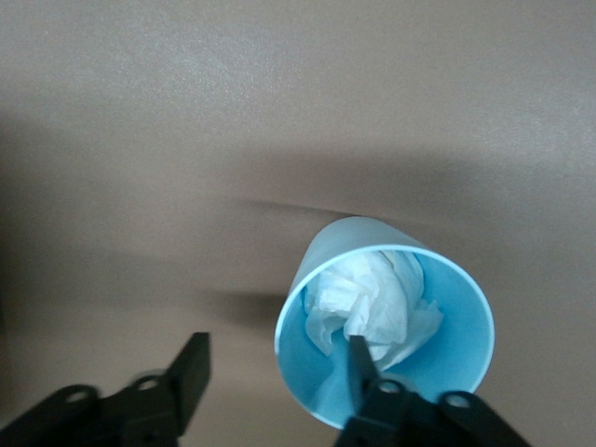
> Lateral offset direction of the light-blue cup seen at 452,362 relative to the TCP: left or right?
right
